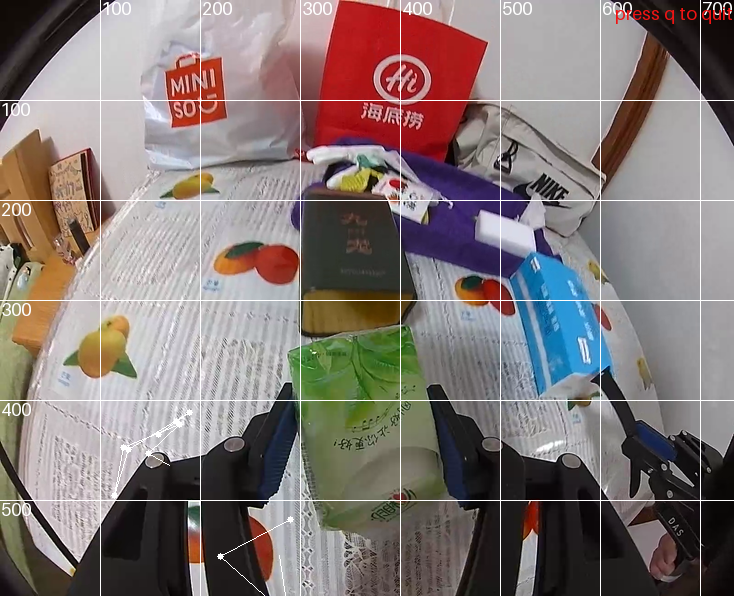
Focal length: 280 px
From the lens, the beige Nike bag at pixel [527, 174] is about 0.385 m away.
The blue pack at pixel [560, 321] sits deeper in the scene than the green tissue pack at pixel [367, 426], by 0.132 m.
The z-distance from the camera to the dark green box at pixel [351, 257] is 0.192 m.
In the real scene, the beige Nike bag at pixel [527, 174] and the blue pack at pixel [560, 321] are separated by 0.317 m, point to point.
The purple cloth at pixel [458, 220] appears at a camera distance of 0.363 m.
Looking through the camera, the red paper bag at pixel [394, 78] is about 0.297 m away.
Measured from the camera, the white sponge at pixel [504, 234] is 0.311 m away.
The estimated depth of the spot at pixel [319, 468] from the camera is 0.087 m.
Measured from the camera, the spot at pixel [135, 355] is 0.174 m away.
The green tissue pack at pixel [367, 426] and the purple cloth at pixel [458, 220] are 0.349 m apart.
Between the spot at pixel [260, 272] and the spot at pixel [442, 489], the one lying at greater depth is the spot at pixel [260, 272].
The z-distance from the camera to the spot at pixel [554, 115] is 0.410 m.
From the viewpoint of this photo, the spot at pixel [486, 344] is 0.258 m away.
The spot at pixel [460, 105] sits 0.335 m from the camera.
